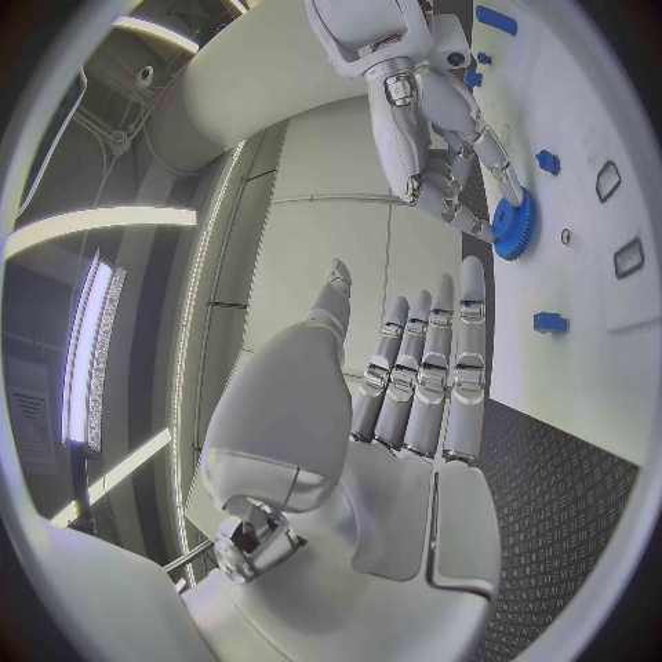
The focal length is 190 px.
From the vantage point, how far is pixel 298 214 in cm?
99.2

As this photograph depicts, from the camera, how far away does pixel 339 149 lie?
0.929 meters

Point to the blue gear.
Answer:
[517,225]

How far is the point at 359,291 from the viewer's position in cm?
90.3

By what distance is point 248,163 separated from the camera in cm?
148.2

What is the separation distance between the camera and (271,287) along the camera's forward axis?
1.030 meters

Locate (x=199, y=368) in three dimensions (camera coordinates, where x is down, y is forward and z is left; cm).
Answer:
(26.6, 141.4, 122.9)

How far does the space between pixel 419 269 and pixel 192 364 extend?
5.865 ft

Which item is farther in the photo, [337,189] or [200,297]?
[200,297]

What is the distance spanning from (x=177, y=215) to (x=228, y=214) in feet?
1.707

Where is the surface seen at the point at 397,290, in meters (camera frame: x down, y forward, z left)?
(-0.161, 0.858, -0.299)

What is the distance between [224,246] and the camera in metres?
1.476

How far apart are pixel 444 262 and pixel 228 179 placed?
1.790m

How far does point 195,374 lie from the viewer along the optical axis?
4.498ft

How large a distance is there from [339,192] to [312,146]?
1.259ft

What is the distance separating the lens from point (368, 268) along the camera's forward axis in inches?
35.12

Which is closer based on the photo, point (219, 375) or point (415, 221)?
point (415, 221)
